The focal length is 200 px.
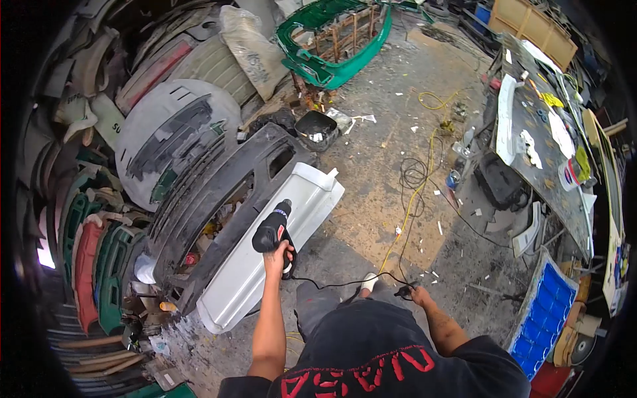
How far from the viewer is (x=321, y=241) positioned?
1530 mm

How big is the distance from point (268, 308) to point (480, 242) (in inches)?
66.06

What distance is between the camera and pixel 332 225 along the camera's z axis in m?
1.533

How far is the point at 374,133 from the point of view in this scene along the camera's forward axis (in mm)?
1745

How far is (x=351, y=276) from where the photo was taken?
1410 mm

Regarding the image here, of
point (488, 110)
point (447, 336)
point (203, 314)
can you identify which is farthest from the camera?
point (488, 110)

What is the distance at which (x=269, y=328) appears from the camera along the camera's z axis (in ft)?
1.317

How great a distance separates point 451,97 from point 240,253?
255.3 centimetres

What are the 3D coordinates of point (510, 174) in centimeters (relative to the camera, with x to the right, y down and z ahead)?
(171.6, -21.7, 132.8)

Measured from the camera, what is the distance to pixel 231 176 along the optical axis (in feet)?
3.977

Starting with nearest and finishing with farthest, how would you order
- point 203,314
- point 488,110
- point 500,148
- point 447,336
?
point 447,336 < point 500,148 < point 203,314 < point 488,110

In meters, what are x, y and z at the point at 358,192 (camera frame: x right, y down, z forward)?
(0.240, -0.043, 1.601)

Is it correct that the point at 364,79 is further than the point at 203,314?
Yes

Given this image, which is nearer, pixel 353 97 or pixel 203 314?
pixel 203 314

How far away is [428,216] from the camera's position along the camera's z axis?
1.480 metres

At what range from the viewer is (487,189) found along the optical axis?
1.413 metres

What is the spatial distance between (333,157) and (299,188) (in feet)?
2.820

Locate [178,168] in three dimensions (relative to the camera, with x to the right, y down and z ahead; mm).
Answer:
(-1459, -284, 1581)

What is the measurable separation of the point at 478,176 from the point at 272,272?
1.786m

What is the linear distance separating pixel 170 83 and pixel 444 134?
2.674m

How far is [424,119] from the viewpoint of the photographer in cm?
176.6

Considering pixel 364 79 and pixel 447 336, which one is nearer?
pixel 447 336

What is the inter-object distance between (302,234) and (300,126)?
1.094 metres
